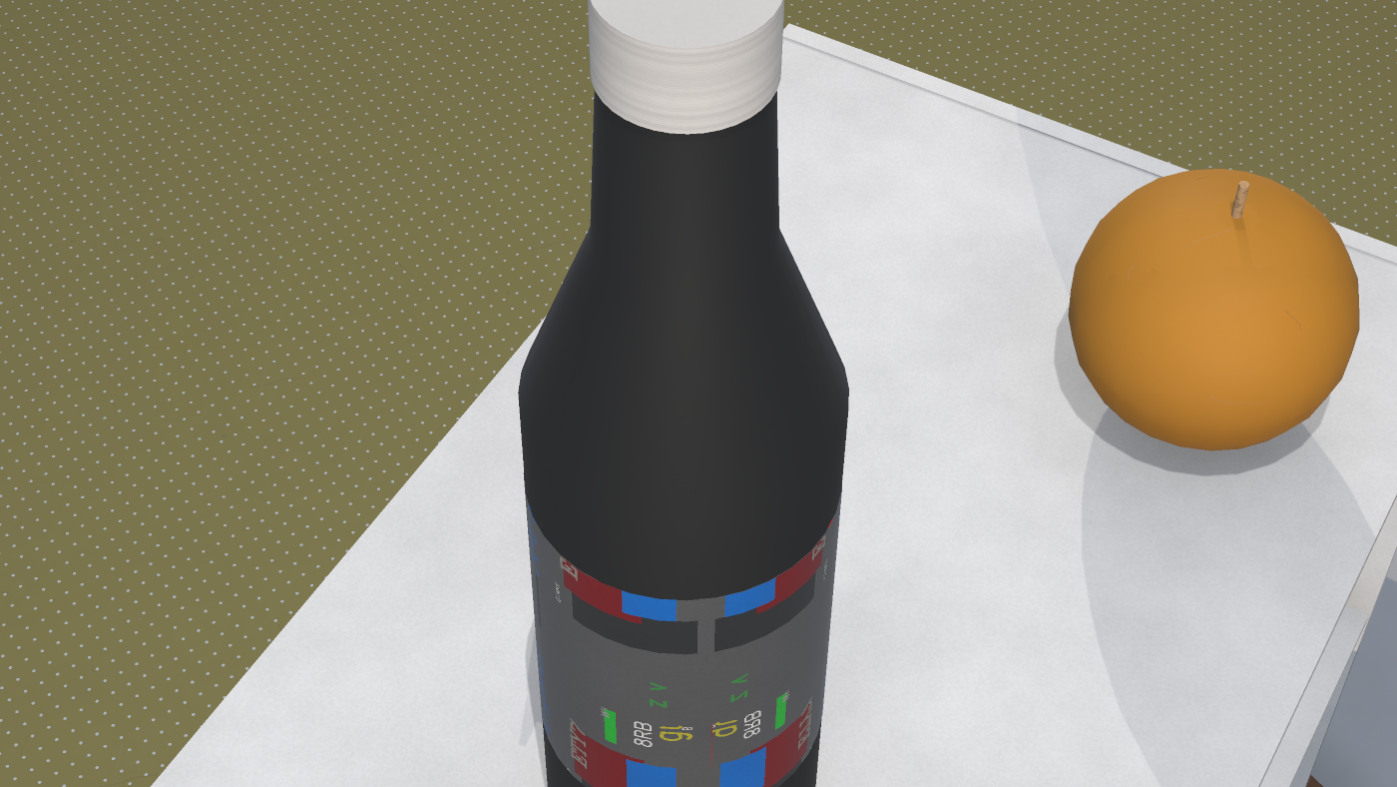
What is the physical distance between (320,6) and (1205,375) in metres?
2.200

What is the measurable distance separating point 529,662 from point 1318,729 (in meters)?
0.351

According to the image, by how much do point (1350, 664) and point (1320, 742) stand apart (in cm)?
4.6

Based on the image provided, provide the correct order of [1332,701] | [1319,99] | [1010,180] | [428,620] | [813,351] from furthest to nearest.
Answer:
[1319,99] > [1332,701] > [1010,180] > [428,620] > [813,351]

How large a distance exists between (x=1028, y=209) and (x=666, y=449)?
0.922 feet

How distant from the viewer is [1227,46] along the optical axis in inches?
102.60

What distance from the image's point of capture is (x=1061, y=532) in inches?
22.70

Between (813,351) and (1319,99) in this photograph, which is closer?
(813,351)

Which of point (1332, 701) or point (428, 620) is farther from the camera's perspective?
point (1332, 701)

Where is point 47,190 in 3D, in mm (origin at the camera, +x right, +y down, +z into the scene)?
(-681, -212, 2437)

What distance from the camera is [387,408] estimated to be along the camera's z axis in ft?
7.353

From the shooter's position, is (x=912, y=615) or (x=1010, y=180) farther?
(x=1010, y=180)

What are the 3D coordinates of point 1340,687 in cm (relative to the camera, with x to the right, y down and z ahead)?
(21.2, 9.7, 77.0)

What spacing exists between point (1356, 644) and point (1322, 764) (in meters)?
0.130

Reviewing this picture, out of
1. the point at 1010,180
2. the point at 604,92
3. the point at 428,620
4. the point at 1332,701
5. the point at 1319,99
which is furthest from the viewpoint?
the point at 1319,99

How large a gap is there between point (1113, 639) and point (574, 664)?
0.532 feet

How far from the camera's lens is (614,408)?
0.395 meters

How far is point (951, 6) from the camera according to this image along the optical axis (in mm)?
2648

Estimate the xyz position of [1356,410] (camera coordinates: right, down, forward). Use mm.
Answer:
(170, 5, 604)

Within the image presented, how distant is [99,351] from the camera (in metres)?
2.288

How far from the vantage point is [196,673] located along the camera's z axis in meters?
2.037

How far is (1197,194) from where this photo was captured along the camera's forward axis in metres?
0.564

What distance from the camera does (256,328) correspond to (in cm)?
231.0
